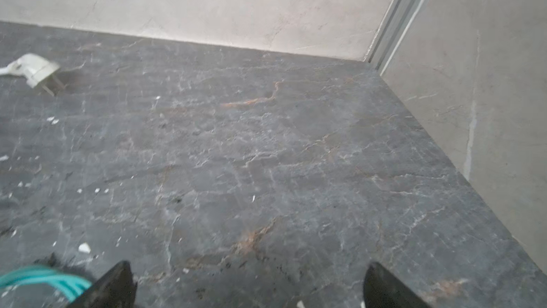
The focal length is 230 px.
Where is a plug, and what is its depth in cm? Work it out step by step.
Pixel: (31, 66)
Opposite edges: (31, 87), (44, 58)
Size in pixels = sqrt((44 - 31)^2 + (87 - 58)^2) = 32 px
Real size ≈ 3.3 cm
Distance = focal length * real size / size in pixels = 230 * 3.3 / 32 = 23.7 cm
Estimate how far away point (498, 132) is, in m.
0.30
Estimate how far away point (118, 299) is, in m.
0.08
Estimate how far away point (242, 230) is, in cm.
19.8
